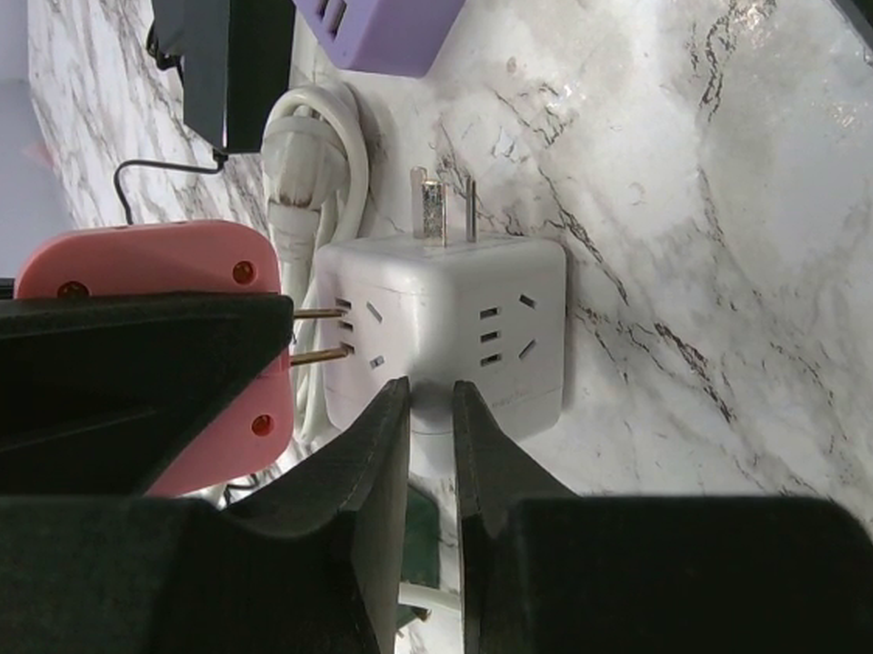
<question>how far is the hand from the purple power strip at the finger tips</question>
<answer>115 mm</answer>
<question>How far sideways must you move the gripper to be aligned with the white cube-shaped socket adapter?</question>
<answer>Right 2 mm</answer>
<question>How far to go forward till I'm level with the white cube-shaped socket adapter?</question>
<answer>11 mm</answer>
